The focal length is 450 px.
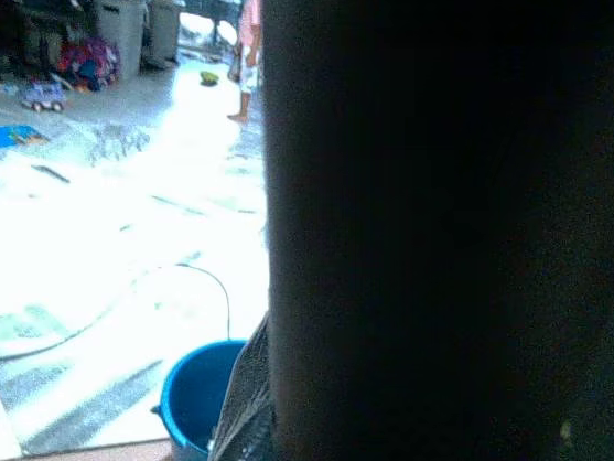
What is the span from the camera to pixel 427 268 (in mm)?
57

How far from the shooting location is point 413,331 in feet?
0.20

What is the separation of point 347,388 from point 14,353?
123.6 cm

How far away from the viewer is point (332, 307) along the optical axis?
0.06 m

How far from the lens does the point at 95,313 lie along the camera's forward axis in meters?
1.21

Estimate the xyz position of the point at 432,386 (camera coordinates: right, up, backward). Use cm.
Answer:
(1.8, -2.2, -6.3)

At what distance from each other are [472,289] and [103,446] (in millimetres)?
1056

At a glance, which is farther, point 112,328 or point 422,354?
point 112,328

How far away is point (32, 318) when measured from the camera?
1.15 m

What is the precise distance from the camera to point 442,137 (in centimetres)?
5.2

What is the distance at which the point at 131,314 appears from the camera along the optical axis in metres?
1.24

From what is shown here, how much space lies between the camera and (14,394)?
970 mm

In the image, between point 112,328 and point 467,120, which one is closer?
point 467,120

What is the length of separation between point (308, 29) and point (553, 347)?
54mm

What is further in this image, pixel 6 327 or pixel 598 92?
pixel 6 327

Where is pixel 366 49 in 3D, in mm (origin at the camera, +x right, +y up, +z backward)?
(7, 21, -51)

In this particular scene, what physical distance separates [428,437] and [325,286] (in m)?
0.03

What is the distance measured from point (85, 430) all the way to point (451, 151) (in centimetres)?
109.2

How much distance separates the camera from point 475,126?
0.166 ft

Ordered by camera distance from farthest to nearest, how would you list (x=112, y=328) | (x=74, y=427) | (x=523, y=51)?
(x=112, y=328) → (x=74, y=427) → (x=523, y=51)

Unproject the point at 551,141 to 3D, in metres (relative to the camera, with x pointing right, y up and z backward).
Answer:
(0.028, 0.010, -0.051)

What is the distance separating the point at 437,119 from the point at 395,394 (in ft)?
0.13

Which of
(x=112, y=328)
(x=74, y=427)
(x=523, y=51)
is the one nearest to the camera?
(x=523, y=51)
